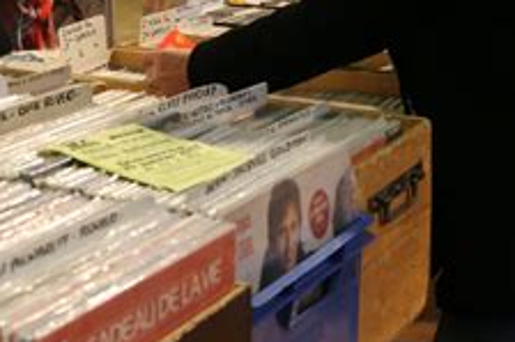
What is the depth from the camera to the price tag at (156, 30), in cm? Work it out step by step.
Edges: (139, 24), (178, 24)
True size parallel to the image plane: about 8.1 cm
Apparent size = 178 - 139 = 39 px
Focal length: about 1100 px
Depth = focal length * true size / apparent size = 1100 * 8.1 / 39 = 228.5 cm
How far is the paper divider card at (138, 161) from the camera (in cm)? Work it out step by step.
Edges: (48, 150), (252, 156)
True size parallel to the image plane: about 21.3 cm
Apparent size = sqrt((252 - 48)^2 + (156 - 150)^2) = 204 px
Depth = focal length * true size / apparent size = 1100 * 21.3 / 204 = 114.9 cm
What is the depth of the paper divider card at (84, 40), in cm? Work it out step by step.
Edges: (60, 51), (107, 35)
True size parallel to the image plane: about 9.5 cm
Apparent size = sqrt((107 - 60)^2 + (51 - 35)^2) = 50 px
Depth = focal length * true size / apparent size = 1100 * 9.5 / 50 = 209.0 cm
